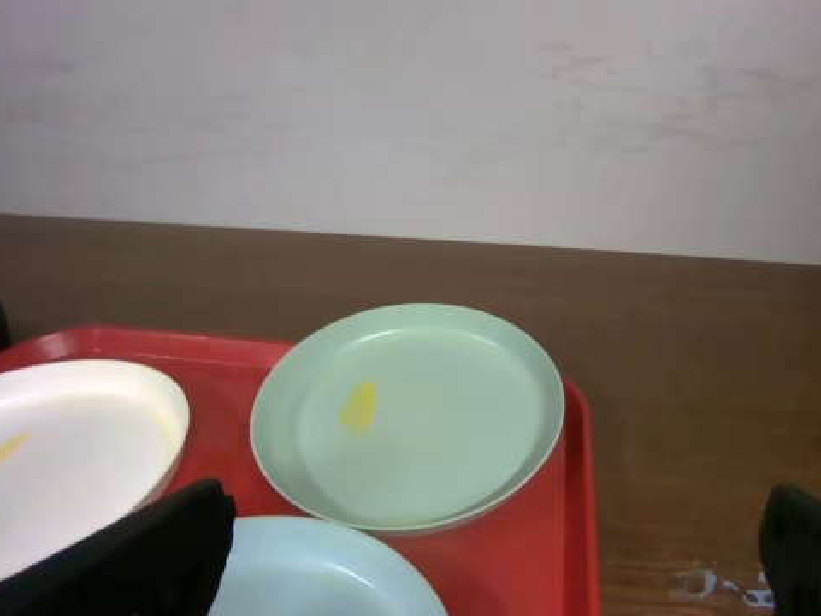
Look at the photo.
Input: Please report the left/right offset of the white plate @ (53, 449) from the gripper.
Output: 263 millimetres to the left
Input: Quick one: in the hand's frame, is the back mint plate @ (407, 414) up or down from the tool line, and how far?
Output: 137 millimetres down
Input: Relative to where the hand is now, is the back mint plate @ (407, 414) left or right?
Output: left
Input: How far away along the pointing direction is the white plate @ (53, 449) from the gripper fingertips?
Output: 189 millimetres
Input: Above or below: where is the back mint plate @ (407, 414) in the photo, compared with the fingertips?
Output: above
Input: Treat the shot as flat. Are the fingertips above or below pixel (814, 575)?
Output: above
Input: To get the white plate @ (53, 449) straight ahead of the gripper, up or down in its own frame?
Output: down
